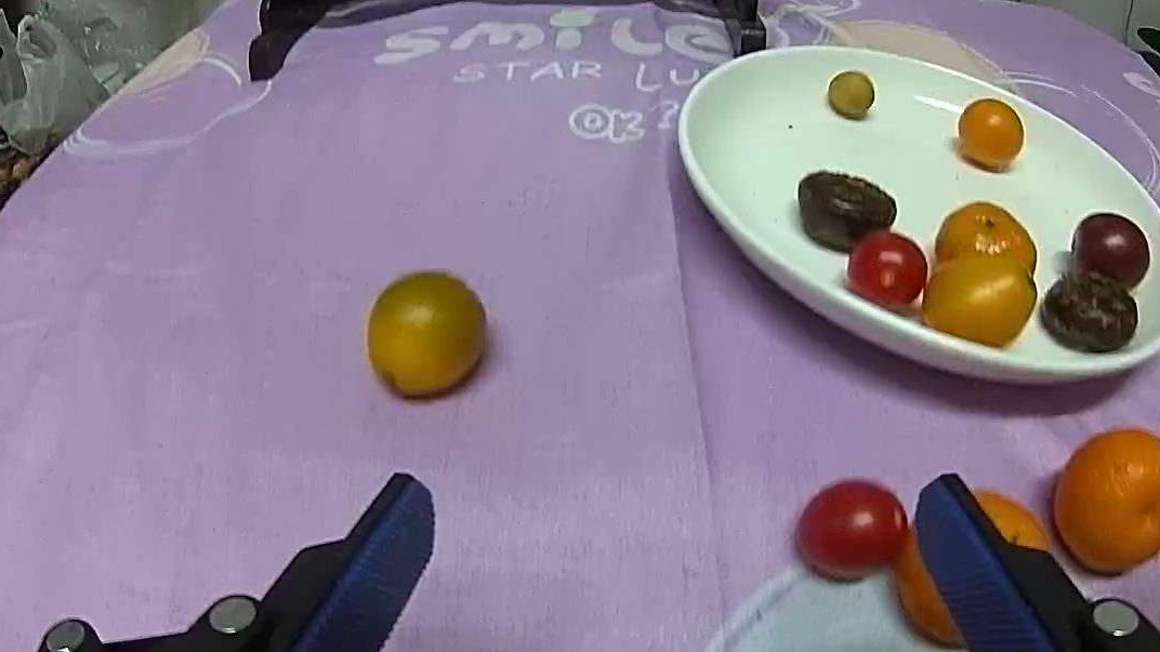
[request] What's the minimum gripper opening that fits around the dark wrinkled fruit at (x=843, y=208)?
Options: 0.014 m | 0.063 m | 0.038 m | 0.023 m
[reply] 0.038 m
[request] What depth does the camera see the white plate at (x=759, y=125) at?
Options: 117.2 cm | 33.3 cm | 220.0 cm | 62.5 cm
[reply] 33.3 cm
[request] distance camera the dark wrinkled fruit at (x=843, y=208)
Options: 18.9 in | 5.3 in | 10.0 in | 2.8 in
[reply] 10.0 in
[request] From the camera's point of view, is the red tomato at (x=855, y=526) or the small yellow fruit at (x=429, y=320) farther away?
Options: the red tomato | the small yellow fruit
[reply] the small yellow fruit
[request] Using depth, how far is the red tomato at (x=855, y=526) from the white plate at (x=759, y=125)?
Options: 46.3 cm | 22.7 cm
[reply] 22.7 cm
